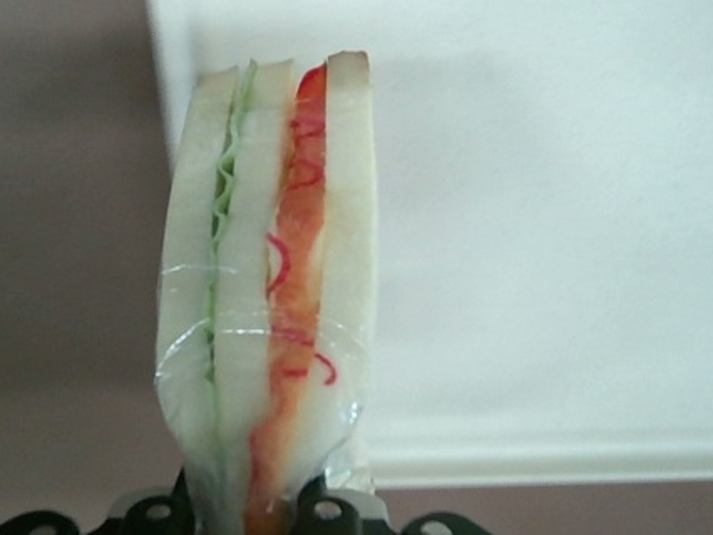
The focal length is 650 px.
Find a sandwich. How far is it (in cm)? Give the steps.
Position in the image: (265, 343)
Endpoints: (158, 341), (369, 352)
Size in pixels = √((369 - 158)² + (352 - 341)²) = 211 px
Real size ≈ 4.2 cm
Depth = focal length × real size / size in pixels = 650 × 4.2 / 211 = 12.9 cm
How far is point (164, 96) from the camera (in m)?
0.24
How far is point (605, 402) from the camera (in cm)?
28.7
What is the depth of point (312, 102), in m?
0.16
